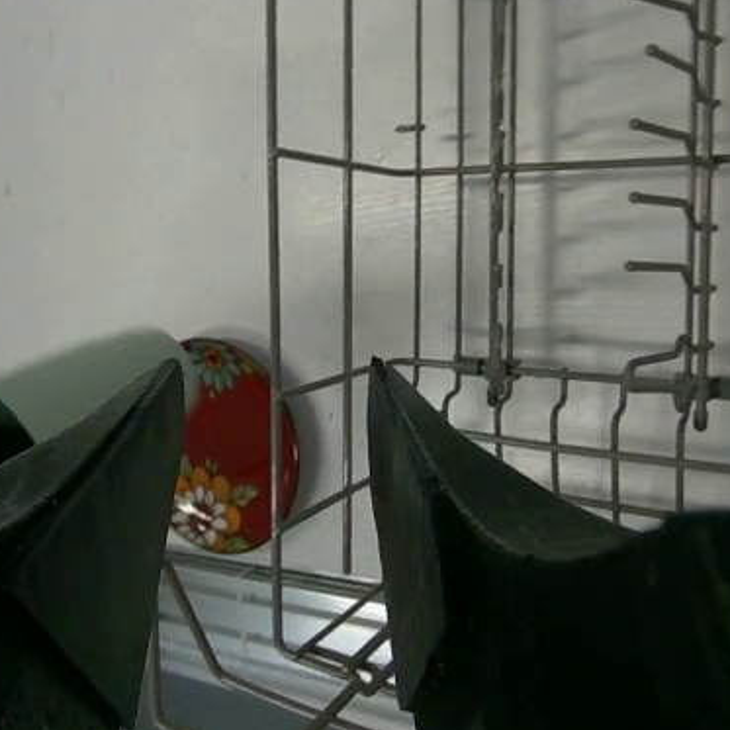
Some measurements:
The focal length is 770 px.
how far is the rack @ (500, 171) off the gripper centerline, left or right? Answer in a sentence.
My estimate is 0.117 metres right.

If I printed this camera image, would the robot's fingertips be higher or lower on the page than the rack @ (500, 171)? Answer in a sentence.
In the camera image, the robot's fingertips appear lower than the rack @ (500, 171).

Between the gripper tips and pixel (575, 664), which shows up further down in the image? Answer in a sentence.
In the image, pixel (575, 664) appears further down.

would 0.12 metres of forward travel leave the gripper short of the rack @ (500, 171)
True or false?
True.

